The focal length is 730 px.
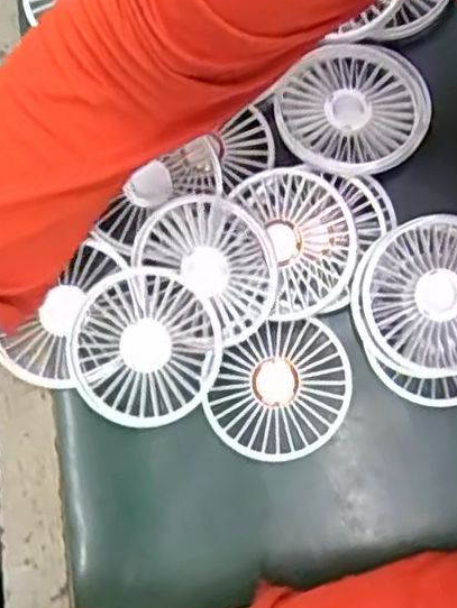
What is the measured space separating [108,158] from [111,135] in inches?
0.50

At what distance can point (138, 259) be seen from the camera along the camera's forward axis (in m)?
0.43

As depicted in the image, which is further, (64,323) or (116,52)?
(64,323)

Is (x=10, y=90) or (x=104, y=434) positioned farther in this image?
(x=104, y=434)

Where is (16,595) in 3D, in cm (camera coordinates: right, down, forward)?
(-11.8, 16.3, 44.3)

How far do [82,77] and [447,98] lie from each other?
0.26 metres

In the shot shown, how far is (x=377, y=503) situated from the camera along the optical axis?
1.409ft

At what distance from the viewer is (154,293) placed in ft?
1.43

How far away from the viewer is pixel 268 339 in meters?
0.43

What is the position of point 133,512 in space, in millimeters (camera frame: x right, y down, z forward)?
(-54, 120, 445)

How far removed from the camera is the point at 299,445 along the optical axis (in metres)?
0.43

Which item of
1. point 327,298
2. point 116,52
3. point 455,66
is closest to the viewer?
point 116,52

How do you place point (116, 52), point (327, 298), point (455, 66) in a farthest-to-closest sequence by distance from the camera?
point (455, 66)
point (327, 298)
point (116, 52)

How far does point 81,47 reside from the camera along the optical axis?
33.5cm

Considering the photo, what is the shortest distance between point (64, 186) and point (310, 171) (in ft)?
0.49

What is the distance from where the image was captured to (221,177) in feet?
1.45

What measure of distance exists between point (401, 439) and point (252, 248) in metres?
0.15

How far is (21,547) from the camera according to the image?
0.44 meters

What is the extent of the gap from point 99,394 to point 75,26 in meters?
0.21

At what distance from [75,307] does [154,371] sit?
0.195ft

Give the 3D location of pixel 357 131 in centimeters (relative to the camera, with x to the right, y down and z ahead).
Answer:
(7.8, -10.5, 43.3)

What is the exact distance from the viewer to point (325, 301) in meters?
0.42

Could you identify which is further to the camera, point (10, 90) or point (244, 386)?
point (244, 386)
